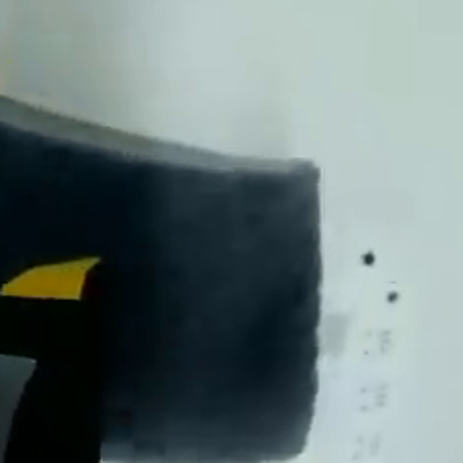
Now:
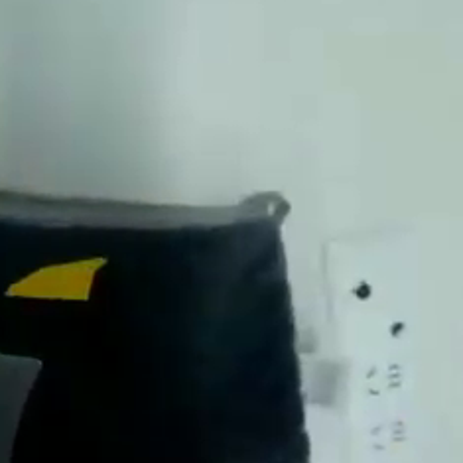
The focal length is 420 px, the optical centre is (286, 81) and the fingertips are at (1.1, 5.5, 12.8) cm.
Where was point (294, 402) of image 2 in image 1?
[315, 337]
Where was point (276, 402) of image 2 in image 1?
[301, 335]
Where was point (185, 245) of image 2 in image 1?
[237, 186]
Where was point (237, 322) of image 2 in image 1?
[277, 257]
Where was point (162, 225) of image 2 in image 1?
[215, 168]
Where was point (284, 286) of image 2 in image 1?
[317, 234]
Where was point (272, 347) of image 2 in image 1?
[301, 289]
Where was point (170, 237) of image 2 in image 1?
[223, 178]
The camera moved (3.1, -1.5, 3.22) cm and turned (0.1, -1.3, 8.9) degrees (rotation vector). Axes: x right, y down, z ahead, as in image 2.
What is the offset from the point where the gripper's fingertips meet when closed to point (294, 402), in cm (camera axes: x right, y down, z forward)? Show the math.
Match in image 1: (315, 337)
Lens distortion: too large to triangulate
Estimated depth ≈ 13.6 cm
Right of the camera ≈ 0.3 cm
Down from the camera ≈ 13.3 cm
Offset = (right, down, depth) - fingertips = (0.3, 13.3, 13.6) - (1.1, 5.5, 12.8) = (-0.8, 7.8, 0.8) cm
Between the fingers? no
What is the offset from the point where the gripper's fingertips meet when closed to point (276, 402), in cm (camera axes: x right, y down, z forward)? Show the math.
Match in image 1: (301, 335)
Lens distortion: too large to triangulate
Estimated depth ≈ 13.3 cm
Right of the camera ≈ -0.4 cm
Down from the camera ≈ 13.0 cm
Offset = (right, down, depth) - fingertips = (-0.4, 13.0, 13.3) - (1.1, 5.5, 12.8) = (-1.5, 7.5, 0.5) cm
Between the fingers? no
